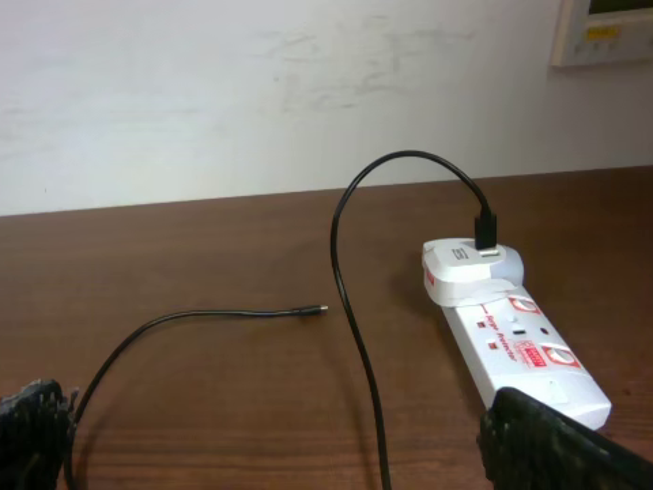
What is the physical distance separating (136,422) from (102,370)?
6.5cm

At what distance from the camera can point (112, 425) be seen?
0.288m

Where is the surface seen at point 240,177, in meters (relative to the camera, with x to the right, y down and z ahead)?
(-0.120, -0.093, 0.603)

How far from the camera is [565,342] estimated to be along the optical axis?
1.151 feet

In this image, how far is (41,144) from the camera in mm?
556

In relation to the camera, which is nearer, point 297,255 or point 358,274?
point 358,274

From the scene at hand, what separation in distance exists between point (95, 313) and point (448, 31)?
0.497m

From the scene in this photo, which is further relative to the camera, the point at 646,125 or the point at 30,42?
the point at 646,125

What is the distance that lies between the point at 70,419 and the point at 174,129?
0.526m

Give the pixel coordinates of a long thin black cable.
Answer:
[333, 252]

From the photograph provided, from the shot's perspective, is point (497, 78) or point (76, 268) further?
point (497, 78)

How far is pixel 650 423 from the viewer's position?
28.7 centimetres

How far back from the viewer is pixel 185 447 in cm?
27.4

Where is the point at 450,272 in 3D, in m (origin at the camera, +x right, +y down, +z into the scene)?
(0.091, 0.021, 0.338)

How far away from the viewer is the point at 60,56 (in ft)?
1.661

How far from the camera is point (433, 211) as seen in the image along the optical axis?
0.550m

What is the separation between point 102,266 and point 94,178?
181 mm

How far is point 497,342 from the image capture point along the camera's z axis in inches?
12.39
